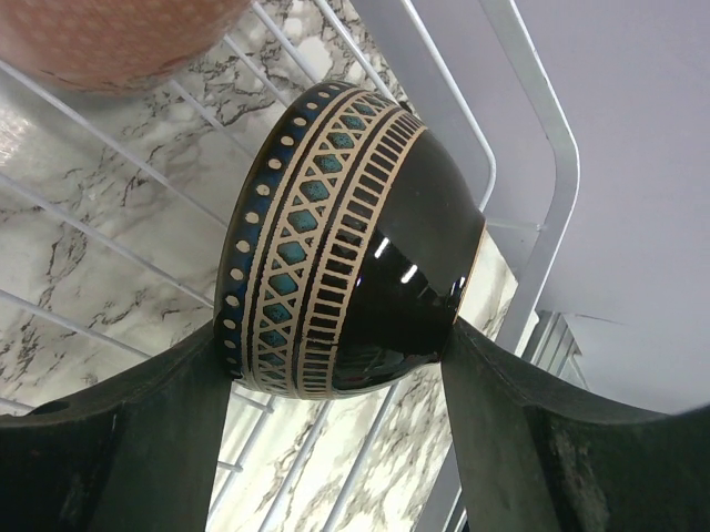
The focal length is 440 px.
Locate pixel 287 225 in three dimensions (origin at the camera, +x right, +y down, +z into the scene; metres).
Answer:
(-0.017, -0.010, 0.104)

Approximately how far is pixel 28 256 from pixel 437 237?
14.8 cm

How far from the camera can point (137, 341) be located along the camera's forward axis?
18.7cm

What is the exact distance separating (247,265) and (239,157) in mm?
118

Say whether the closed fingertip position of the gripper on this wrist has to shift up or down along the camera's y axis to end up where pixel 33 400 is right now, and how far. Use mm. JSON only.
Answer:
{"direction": "down", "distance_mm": 31}

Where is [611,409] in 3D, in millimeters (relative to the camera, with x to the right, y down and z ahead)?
(41, 23, 69)

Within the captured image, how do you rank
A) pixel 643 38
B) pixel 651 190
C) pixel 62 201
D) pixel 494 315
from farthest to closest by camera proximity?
pixel 494 315
pixel 651 190
pixel 643 38
pixel 62 201

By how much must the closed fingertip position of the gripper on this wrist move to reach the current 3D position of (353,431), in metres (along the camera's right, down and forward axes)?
(0.003, 0.087, 0.135)

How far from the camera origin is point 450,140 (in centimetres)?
30.7

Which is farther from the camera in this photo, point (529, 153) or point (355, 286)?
point (529, 153)

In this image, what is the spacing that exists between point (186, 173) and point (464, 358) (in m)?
0.145

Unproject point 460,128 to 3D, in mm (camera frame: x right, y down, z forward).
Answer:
(72, -98, 302)

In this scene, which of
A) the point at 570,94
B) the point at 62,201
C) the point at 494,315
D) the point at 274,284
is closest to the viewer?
the point at 274,284

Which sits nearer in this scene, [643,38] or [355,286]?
[355,286]

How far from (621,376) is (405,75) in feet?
1.465

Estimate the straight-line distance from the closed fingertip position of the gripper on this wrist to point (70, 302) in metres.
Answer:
0.108

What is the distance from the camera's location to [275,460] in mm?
245

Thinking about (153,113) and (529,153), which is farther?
(529,153)

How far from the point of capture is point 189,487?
0.103 meters

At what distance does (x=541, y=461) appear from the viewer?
2.75 inches

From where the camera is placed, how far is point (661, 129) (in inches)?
9.25

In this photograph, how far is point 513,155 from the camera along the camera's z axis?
12.09 inches

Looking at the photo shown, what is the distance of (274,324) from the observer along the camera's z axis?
10.9 cm

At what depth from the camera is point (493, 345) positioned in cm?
11.1

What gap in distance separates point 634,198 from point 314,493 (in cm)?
28.0

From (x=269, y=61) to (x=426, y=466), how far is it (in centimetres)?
30.8

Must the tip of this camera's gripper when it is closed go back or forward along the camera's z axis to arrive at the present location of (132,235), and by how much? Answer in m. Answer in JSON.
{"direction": "forward", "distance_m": 0.032}
